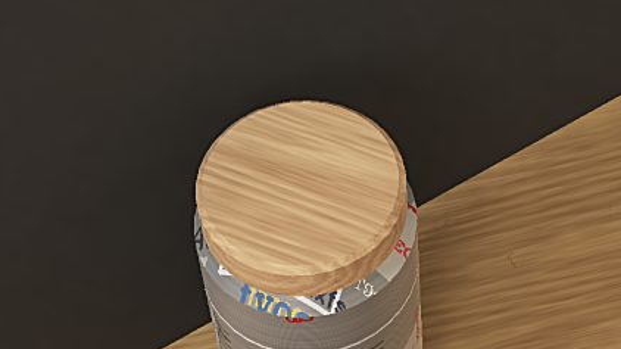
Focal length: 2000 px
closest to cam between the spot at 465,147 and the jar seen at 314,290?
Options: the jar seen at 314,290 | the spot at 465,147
the jar seen at 314,290
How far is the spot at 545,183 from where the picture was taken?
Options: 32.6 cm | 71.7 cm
71.7 cm
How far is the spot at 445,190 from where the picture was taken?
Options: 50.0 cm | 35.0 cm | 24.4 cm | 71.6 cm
71.6 cm
